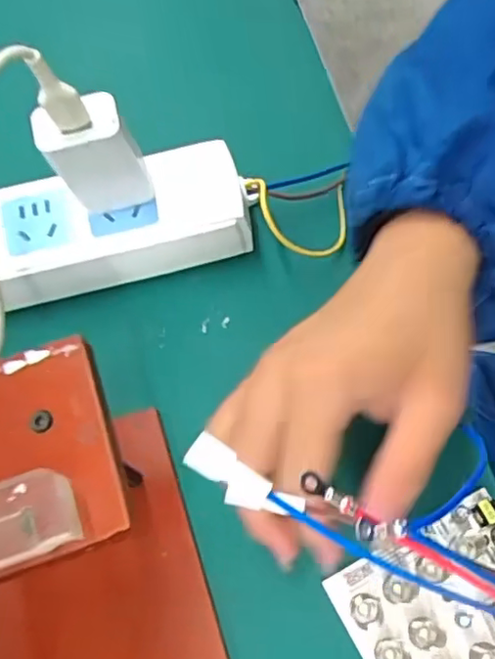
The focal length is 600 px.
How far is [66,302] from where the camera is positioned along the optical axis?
338 mm

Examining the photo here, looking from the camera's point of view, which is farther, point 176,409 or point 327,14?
point 327,14

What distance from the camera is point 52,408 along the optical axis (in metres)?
0.210

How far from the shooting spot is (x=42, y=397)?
0.694 ft

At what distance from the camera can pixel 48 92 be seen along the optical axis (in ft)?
0.884

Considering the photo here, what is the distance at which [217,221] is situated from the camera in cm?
31.5

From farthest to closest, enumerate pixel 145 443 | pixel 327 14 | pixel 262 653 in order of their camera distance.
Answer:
1. pixel 327 14
2. pixel 145 443
3. pixel 262 653

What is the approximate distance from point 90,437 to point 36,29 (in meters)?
0.606

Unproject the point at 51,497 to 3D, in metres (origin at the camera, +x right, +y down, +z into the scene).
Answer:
(-0.057, 0.051, 0.180)

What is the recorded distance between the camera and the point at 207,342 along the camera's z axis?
1.047 ft

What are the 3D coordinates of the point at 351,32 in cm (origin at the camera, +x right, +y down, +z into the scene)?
(23.6, -61.1, 139.5)

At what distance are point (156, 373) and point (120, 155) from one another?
0.100 meters

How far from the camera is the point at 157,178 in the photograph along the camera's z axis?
32.6 centimetres

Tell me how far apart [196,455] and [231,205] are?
192 mm

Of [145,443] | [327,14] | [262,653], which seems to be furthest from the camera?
[327,14]

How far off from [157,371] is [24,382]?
105mm

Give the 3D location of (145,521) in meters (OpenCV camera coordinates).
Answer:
(-0.047, 0.092, 0.279)

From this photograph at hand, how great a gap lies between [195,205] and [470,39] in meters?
0.144

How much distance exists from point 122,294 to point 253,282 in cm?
6.9

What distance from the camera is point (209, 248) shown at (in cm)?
32.7

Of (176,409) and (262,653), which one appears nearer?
(262,653)

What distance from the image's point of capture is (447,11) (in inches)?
12.25

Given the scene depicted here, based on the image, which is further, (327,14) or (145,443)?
(327,14)
